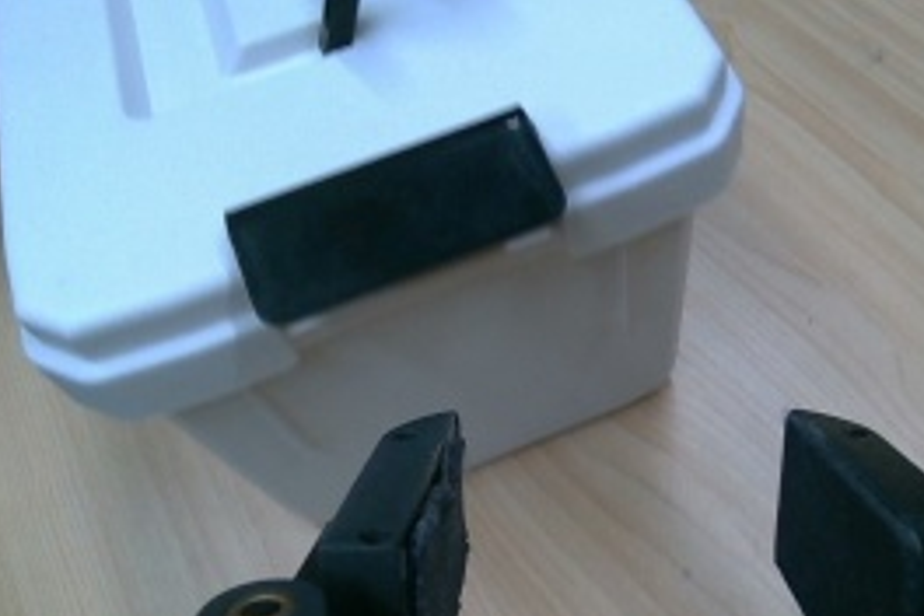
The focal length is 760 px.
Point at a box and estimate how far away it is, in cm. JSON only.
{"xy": [341, 190], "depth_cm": 15.7}
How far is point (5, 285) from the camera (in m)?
0.369
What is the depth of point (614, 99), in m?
0.175
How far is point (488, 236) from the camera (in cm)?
15.7
